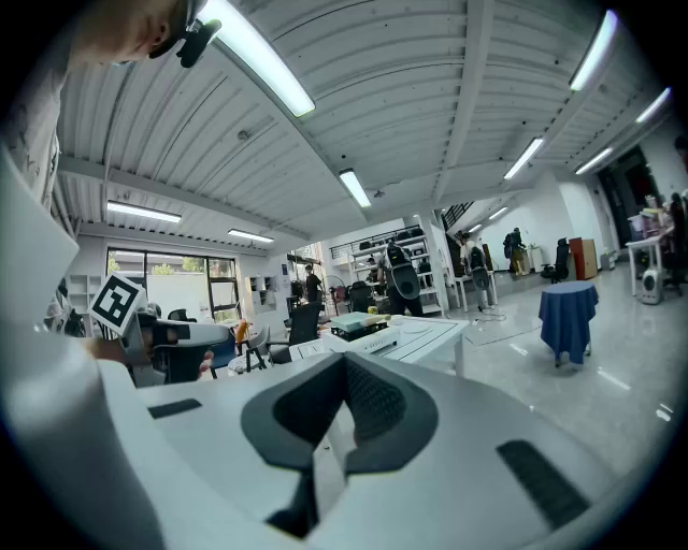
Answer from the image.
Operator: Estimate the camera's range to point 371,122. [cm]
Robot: 151.6 cm
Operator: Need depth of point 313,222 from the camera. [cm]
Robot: 411.6 cm
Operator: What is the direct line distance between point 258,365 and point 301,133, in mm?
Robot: 2445 mm
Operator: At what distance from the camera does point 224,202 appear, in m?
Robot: 2.383 m
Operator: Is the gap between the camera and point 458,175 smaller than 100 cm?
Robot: No
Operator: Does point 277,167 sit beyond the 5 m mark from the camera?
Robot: No
